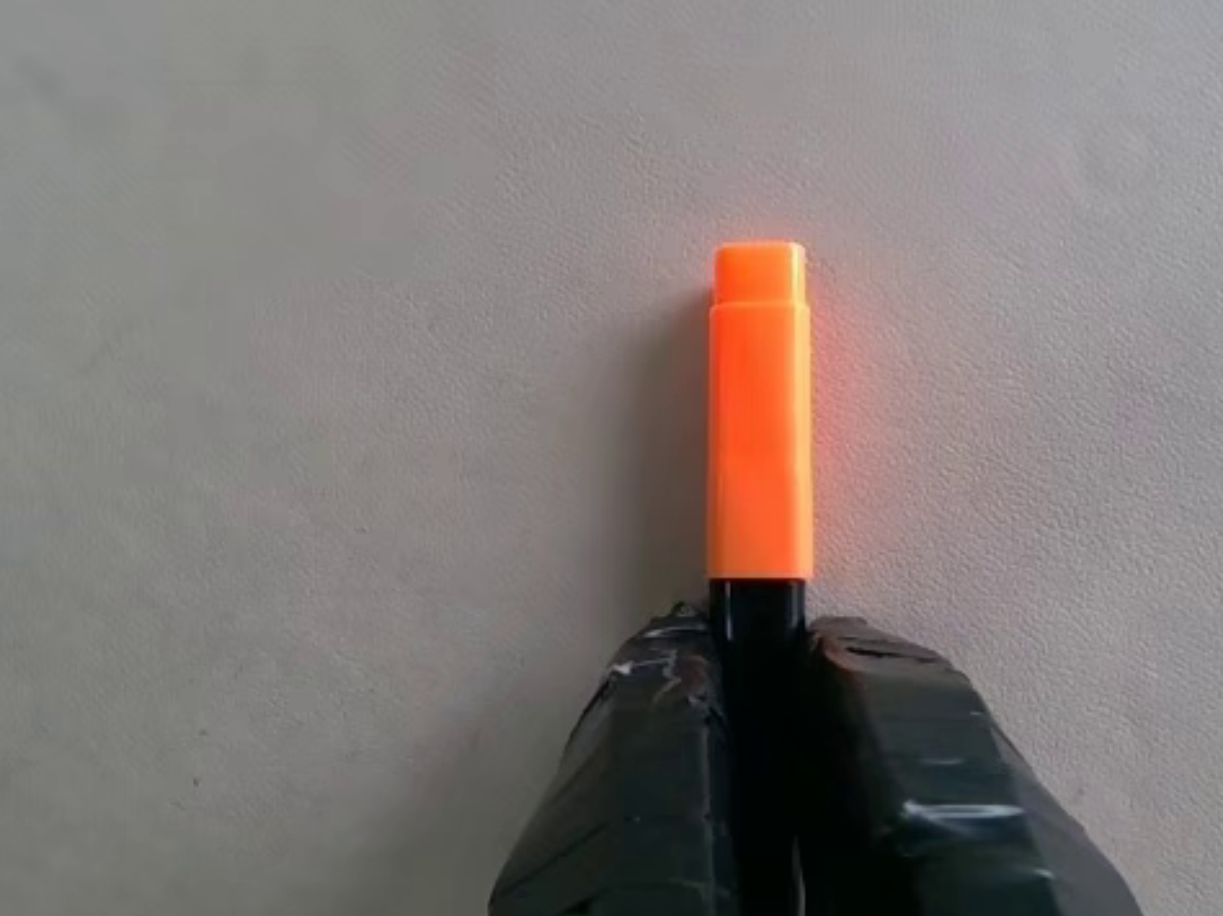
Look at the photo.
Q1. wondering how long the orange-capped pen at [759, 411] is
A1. It's about 1.3 in long.

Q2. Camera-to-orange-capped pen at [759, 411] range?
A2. Its depth is about 3.8 in.

